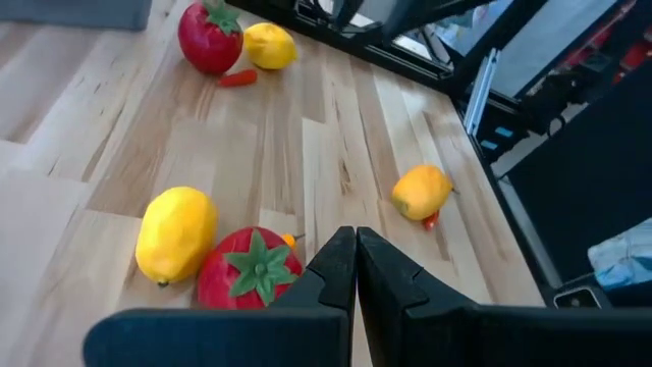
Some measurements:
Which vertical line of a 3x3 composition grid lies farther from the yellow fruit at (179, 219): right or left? right
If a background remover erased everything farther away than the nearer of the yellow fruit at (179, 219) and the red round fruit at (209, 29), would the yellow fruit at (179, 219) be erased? no
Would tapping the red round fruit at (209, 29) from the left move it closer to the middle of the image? yes
